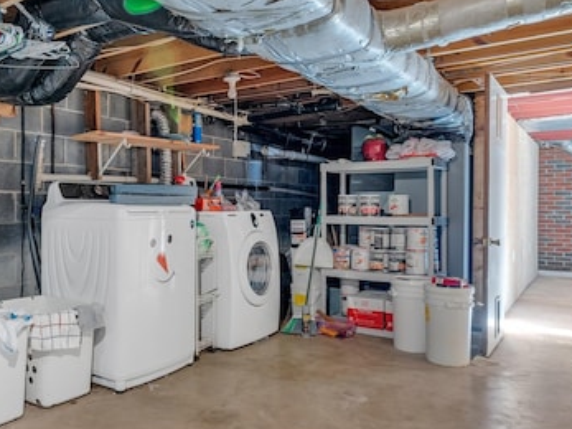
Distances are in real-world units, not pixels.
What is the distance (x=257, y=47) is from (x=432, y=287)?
2.46 meters

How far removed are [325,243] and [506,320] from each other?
7.01ft

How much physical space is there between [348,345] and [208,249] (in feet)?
4.51

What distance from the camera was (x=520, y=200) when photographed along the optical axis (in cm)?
751

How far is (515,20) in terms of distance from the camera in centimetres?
230

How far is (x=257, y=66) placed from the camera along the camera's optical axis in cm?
360

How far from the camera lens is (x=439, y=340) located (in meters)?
4.00

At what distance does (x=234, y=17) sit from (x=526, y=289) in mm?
7306

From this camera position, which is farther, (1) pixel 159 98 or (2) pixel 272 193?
(2) pixel 272 193

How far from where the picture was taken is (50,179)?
3350 mm

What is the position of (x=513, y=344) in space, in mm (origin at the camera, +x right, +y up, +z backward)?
(1827, -1053, -4798)

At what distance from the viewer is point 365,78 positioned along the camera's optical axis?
283 centimetres

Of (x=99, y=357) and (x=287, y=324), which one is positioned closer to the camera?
(x=99, y=357)

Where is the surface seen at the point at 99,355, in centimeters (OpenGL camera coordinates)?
(-110, -83, -305)

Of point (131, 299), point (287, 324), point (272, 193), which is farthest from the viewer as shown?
point (272, 193)

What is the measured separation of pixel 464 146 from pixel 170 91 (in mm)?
2690

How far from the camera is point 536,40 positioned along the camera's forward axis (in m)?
3.41

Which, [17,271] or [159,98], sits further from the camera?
[159,98]

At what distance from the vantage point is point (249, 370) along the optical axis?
3.56 meters

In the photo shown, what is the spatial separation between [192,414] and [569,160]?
8.81 meters

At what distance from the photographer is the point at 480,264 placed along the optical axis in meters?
4.45

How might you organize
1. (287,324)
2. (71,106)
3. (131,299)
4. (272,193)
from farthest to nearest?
(272,193) > (287,324) > (71,106) > (131,299)

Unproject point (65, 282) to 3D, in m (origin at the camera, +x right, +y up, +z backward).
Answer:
(-1.35, -0.42, -3.13)
